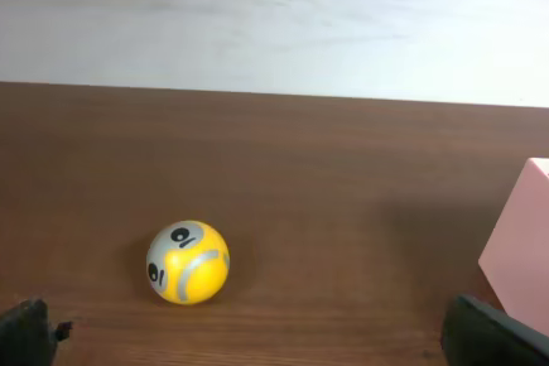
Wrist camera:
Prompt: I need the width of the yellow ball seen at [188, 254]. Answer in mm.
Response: 57 millimetres

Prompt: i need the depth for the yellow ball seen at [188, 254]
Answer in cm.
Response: 27.4 centimetres

